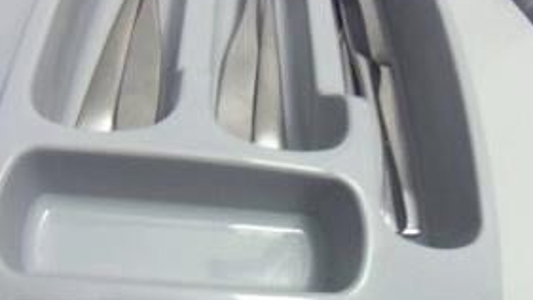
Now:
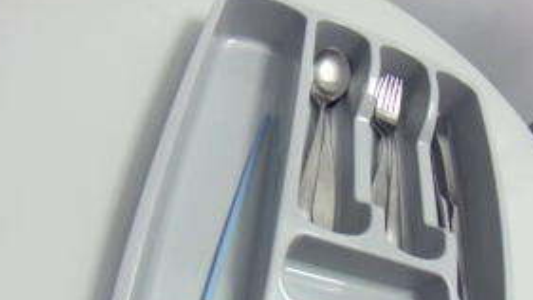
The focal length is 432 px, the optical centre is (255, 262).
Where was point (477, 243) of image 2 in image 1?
[426, 122]
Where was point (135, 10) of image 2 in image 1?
out of view
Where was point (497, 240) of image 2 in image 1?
[457, 110]
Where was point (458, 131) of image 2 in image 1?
out of view
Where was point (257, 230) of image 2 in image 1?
hidden
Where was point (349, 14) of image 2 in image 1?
out of view
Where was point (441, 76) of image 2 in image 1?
out of view
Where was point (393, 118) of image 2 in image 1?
out of view
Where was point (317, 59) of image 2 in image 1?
out of view
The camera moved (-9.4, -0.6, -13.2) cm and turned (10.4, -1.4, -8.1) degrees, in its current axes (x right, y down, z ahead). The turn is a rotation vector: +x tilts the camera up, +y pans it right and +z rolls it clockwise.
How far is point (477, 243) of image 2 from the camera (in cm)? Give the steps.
Same point in image 1: (426, 122)
Lens distortion: too large to triangulate
Estimated depth ~ 34.5 cm
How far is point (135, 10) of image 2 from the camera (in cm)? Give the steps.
Same point in image 1: out of view, so can't triangulate
Estimated depth ~ 37.3 cm
